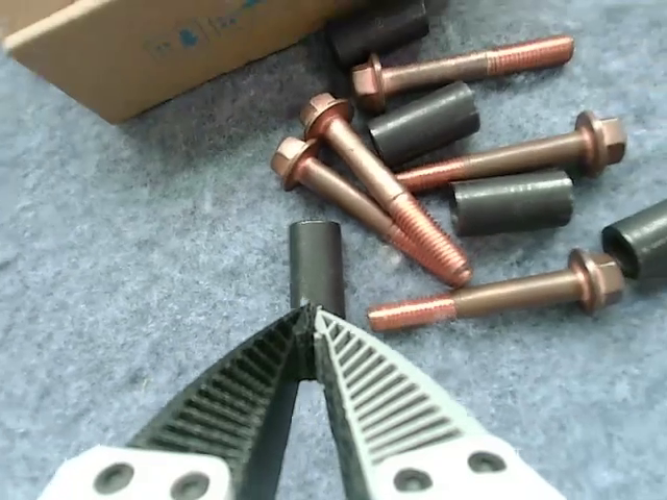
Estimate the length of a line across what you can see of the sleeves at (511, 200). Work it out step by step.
Real span ≈ 1.8 cm
Endpoints: (508, 175), (516, 232)
Span in pixels = √((516 − 508)² + (232 − 175)²) = 58 px
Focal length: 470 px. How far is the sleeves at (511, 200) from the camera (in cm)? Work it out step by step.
Distance = focal length × real span / span in pixels = 470 × 1.8 / 58 = 14.6 cm
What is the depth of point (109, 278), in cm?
17.3
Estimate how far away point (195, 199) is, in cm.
17.3
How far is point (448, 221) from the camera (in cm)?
16.0
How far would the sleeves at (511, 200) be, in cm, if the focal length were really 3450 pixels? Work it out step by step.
Distance = focal length × real span / span in pixels = 3450 × 1.8 / 58 = 107.1 cm
